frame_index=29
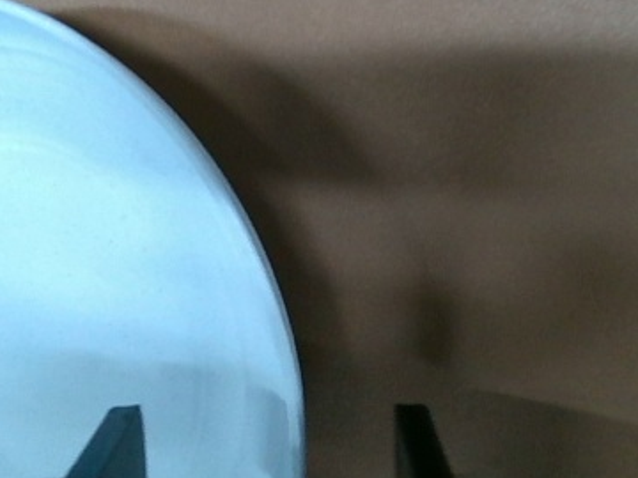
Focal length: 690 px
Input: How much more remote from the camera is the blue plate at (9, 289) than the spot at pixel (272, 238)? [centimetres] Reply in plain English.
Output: My estimate is 3.3 cm.
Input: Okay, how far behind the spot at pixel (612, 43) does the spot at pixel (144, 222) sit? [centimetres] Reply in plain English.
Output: The gap is 4.7 cm.
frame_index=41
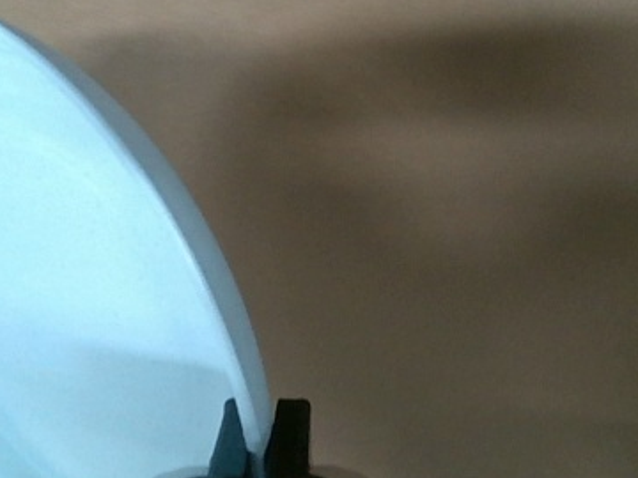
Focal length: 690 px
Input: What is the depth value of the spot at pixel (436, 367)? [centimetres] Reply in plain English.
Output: Estimated at 26.6 cm.
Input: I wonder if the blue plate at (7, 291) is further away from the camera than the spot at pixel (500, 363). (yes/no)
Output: No
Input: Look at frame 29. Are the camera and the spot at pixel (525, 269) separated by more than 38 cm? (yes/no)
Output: No
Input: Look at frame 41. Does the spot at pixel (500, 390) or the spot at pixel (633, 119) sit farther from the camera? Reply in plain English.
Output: the spot at pixel (500, 390)
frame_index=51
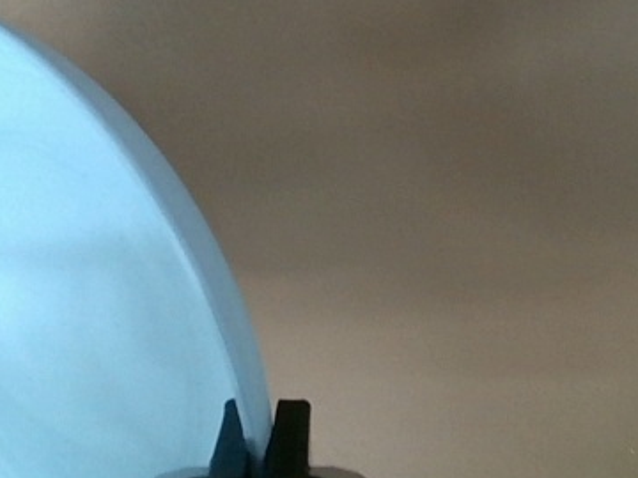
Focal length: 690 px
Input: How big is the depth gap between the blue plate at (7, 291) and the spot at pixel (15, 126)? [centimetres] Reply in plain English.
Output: Depth difference is 3.4 cm.
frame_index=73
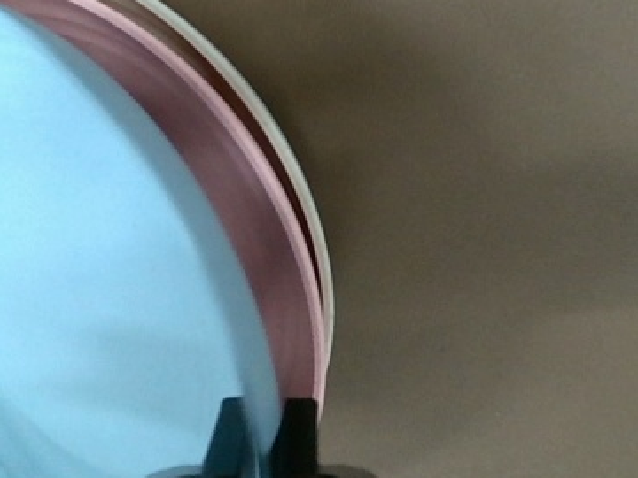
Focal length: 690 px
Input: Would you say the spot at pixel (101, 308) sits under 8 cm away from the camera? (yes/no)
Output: No
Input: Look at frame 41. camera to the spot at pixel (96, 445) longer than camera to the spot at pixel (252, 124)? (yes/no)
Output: No
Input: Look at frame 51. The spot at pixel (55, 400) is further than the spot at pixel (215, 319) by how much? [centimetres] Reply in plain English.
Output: The gap is 8.6 cm.
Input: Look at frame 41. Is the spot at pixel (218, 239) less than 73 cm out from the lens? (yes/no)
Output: Yes
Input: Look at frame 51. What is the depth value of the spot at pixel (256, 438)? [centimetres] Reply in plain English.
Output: Roughly 14.4 cm.
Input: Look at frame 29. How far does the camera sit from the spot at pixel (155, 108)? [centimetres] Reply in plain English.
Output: It's roughly 15.2 cm from the lens.
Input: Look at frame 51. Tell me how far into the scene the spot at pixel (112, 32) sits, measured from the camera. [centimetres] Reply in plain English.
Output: The camera is 40.4 cm from the spot at pixel (112, 32).
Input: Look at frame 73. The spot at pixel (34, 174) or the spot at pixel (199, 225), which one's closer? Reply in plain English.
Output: The spot at pixel (199, 225), I think.
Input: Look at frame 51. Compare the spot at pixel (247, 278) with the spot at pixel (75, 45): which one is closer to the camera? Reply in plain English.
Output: Pretty sure it's the spot at pixel (75, 45).
